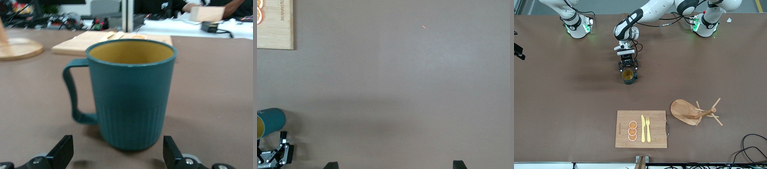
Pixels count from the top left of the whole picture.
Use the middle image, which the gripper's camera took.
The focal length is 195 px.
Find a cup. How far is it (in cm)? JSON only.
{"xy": [266, 122], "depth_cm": 55.2}
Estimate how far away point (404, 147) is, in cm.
64.6
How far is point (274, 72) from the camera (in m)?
0.620
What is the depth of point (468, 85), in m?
0.618
